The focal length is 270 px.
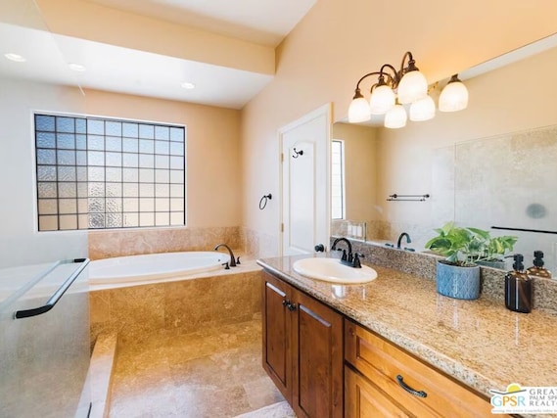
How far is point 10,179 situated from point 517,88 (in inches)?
81.9

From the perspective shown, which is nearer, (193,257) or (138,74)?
(138,74)

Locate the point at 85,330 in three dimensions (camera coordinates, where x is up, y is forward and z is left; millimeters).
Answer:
(-800, 1716, 1274)

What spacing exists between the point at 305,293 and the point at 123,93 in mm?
3494

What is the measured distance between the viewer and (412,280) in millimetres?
1396

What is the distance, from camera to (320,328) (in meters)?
1.20

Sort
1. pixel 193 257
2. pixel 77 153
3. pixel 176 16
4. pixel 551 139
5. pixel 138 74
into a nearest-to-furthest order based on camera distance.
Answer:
pixel 551 139 < pixel 77 153 < pixel 176 16 < pixel 138 74 < pixel 193 257

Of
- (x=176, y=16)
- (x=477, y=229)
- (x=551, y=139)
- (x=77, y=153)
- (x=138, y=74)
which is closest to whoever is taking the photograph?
(x=551, y=139)

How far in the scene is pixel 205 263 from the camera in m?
3.65

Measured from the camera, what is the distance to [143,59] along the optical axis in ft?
8.20

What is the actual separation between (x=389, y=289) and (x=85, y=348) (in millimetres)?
1890

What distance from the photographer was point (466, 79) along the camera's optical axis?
1290 mm

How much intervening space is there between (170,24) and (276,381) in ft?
9.99

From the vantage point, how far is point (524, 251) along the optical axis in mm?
1124

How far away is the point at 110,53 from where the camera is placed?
93.5 inches

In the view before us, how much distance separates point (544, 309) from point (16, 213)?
2.08 metres

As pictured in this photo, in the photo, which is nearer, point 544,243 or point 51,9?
point 544,243

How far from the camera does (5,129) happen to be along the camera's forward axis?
1013 mm

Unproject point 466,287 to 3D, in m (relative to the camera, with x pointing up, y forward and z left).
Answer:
(-0.32, 1.14, -0.76)

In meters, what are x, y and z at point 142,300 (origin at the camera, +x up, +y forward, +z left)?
(-0.83, 2.40, 1.25)

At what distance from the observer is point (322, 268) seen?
5.52ft

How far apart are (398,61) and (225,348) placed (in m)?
2.47

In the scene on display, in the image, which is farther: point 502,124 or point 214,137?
point 214,137
